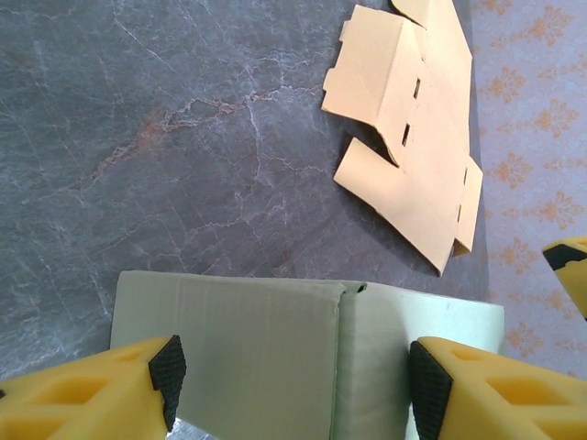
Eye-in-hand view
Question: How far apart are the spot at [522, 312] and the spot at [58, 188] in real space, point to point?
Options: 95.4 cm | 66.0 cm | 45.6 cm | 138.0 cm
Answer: 66.0 cm

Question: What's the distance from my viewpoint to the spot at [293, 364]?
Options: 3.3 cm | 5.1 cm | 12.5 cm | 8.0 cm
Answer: 8.0 cm

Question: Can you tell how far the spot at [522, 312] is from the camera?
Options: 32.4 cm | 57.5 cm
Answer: 57.5 cm

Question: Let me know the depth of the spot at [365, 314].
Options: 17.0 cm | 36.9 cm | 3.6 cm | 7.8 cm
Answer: 7.8 cm

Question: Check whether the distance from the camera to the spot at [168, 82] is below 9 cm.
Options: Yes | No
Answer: No

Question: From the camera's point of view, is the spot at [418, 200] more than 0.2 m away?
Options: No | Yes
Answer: Yes

